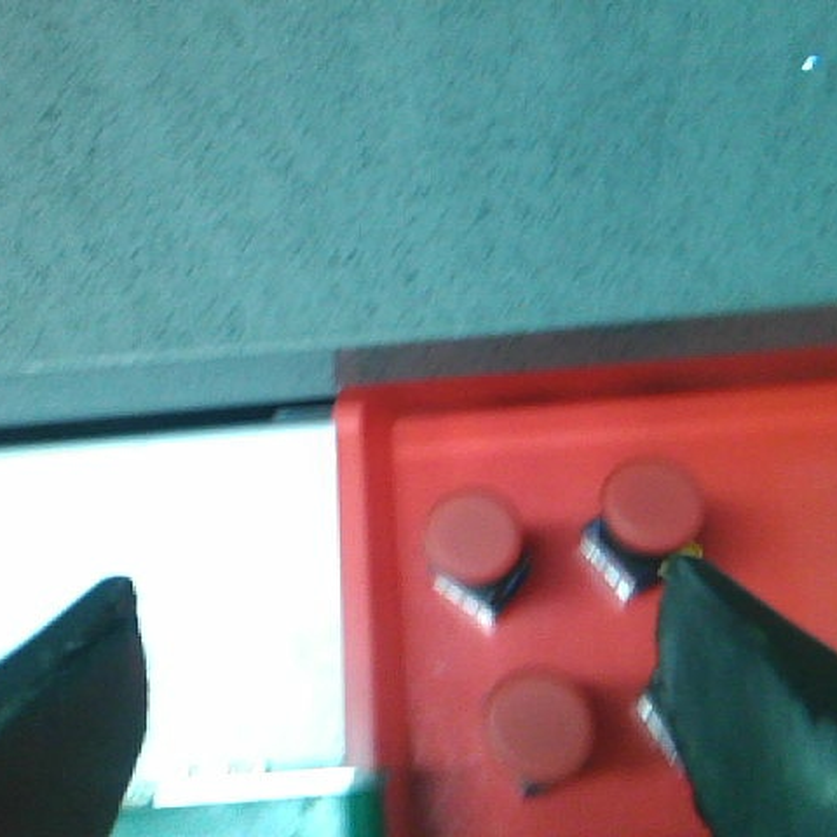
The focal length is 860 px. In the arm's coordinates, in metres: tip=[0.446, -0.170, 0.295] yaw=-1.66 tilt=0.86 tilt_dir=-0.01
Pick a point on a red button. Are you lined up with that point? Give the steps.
Red button: pixel (651, 497)
Where the gripper would land if it went straight down: (476, 789)
Gap right in the image ≈ 0.073 m
Gap up in the image ≈ 0.093 m
Image right, in the arm's axes = (cos(yaw), sin(yaw)) = (cos(-1.66), sin(-1.66)) = (-0.089, -0.996)
Image up, in the arm's axes = (-sin(yaw), cos(yaw)) = (0.996, -0.089)
Move = gap right * image right + gap up * image up = 0.073 * (-0.089, -0.996) + 0.093 * (0.996, -0.089) = (0.086, -0.081) m
New position = tip + move = (0.446, -0.170) + (0.086, -0.081) = (0.532, -0.251) m
Length of the move = sqrt(0.086^2 + (-0.081)^2) = 0.118 m
Lined up (within 0.02 m)? 0.118 >= 0.02, so no
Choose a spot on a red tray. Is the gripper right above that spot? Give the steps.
Red tray: pixel (822, 452)
Where the gripper would land if it went straight down: (476, 789)
Gap right in the image ≈ 0.166 m
Gap up in the image ≈ 0.139 m
Image right, in the arm's axes = (cos(yaw), sin(yaw)) = (cos(-1.66), sin(-1.66)) = (-0.089, -0.996)
Image up, in the arm's axes = (-sin(yaw), cos(yaw)) = (0.996, -0.089)
Move = gap right * image right + gap up * image up = 0.166 * (-0.089, -0.996) + 0.139 * (0.996, -0.089) = (0.124, -0.178) m
New position = tip + move = (0.446, -0.170) + (0.124, -0.178) = (0.570, -0.348) m
Length of the move = sqrt(0.124^2 + (-0.178)^2) = 0.217 m
Lined up (within 0.02 m)? 0.217 >= 0.02, so no
